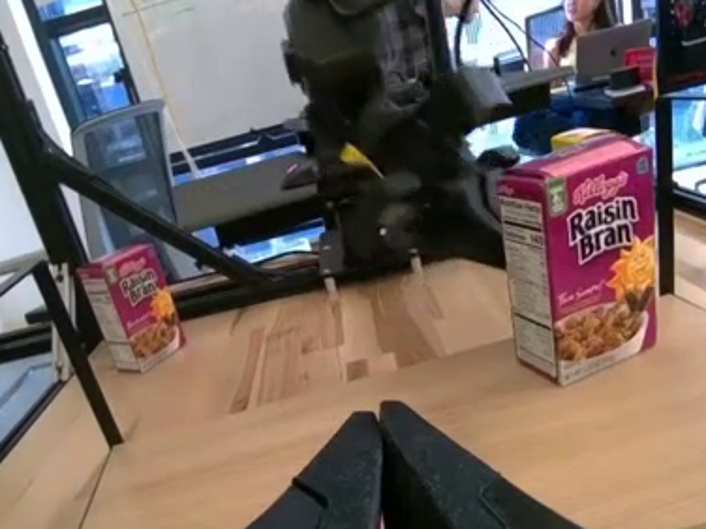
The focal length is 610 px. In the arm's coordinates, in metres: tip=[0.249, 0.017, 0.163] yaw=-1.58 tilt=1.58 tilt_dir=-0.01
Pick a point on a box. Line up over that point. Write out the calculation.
Box: pixel (577, 265)
Spot straight below the gripper: below the image
Offset right in the image ≈ 0.118 m
Offset up in the image ≈ 0.227 m
Image right, in the arm's axes = (cos(yaw), sin(yaw)) = (cos(-1.58), sin(-1.58)) = (-0.009, -1.000)
Image up, in the arm's axes = (-sin(yaw), cos(yaw)) = (1.000, -0.009)
Move = offset right × image right + offset up × image up = 0.118 × (-0.009, -1.000) + 0.227 × (1.000, -0.009) = (0.226, -0.120) m
Target = tip + move = (0.249, 0.017) + (0.226, -0.120) = (0.475, -0.103) m
Distance to move = √(0.226² + (-0.120)²) = 0.256 m
Lined up before the move (within 0.02 m)? 0.256 ≥ 0.02, so no
